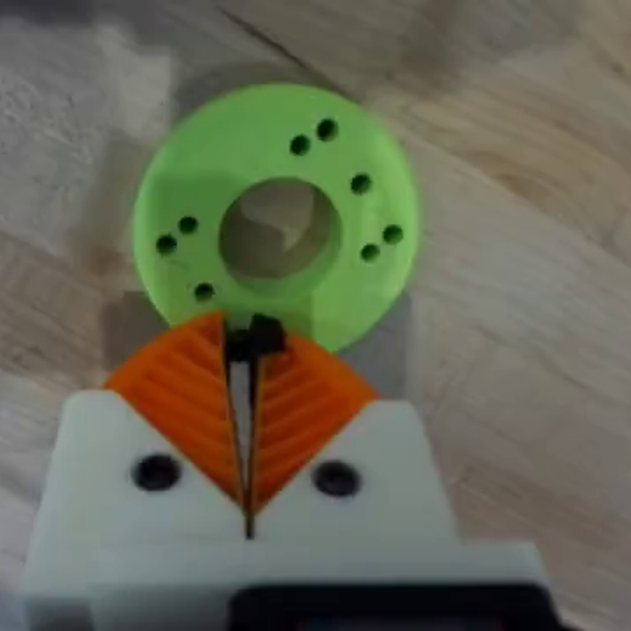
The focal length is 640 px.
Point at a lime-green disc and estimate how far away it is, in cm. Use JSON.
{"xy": [274, 132], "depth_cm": 18.1}
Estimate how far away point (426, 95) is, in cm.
20.0
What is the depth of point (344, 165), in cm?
18.5
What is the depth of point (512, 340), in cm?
23.5
